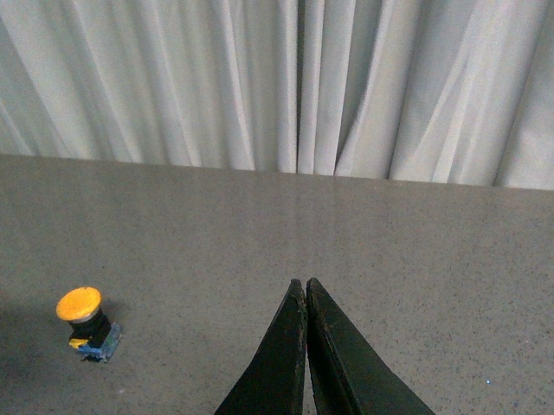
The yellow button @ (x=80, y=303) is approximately 4 cm in width.
